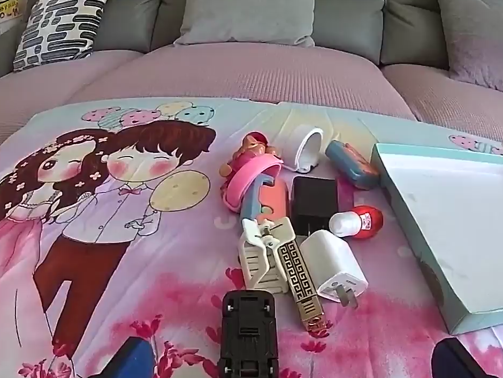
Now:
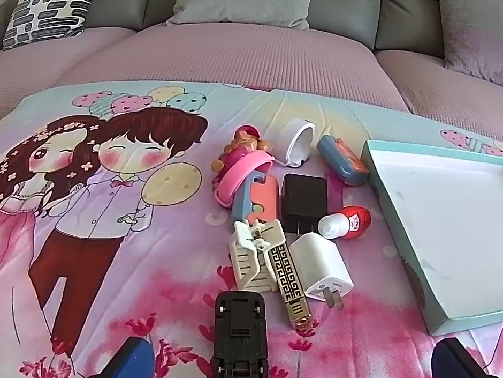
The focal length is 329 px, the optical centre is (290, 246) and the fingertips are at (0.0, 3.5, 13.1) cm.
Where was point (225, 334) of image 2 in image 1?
[233, 334]
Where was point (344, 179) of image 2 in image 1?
[354, 182]
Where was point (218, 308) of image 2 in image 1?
[225, 307]
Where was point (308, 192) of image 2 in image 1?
[318, 195]
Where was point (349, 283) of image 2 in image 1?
[363, 281]
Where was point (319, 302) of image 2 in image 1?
[332, 302]
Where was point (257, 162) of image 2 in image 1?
[265, 164]
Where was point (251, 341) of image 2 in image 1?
[260, 340]
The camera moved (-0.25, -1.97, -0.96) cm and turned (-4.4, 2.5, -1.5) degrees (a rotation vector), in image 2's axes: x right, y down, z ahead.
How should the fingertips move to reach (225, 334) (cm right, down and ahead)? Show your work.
In image 1: (233, 334)
Lens distortion: small
Corrected for the turn = (233, 334) rotated by (4.4, -2.5, 1.5) degrees = (217, 306)
Parallax in y = 306 − 334 = -28 px
Pixels from centre = 306 − 246 = 60 px
Depth = (focal length × move down − pixels from centre × move ahead) ÷ parallax = (329 × (-1.97) − 60 × (-0.96)) ÷ (-28) = (-648.13 − (-57.6)) ÷ (-28) = -590.53 ÷ (-28) = 21.1 cm
Right of the camera ≈ -4.3 cm
Down from the camera ≈ 5.9 cm
Offset = (right, down, depth) − fingertips = (-4.3, 5.9, 21.1) − (0.0, 3.5, 13.1) = (-4.3, 2.4, 8.0) cm
Would the fingertips close on that exact spot? no
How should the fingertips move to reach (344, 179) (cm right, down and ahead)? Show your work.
In image 1: (354, 182)
Lens distortion: small
Corrected for the turn = (354, 182) rotated by (4.4, -2.5, 1.5) degrees = (342, 157)
Parallax in y = 157 − 179 = -22 px
Pixels from centre = 157 − 246 = -89 px
Depth = (focal length × move down − pixels from centre × move ahead) ÷ parallax = (329 × (-1.97) − (-89) × (-0.96)) ÷ (-22) = (-648.13 − 85.44) ÷ (-22) = -733.57 ÷ (-22) = 33.3 cm
Right of the camera ≈ 5.6 cm
Down from the camera ≈ -6.9 cm
Offset = (right, down, depth) − fingertips = (5.6, -6.9, 33.3) − (0.0, 3.5, 13.1) = (5.6, -10.4, 20.2) cm
Would the fingertips close on that exact spot? no
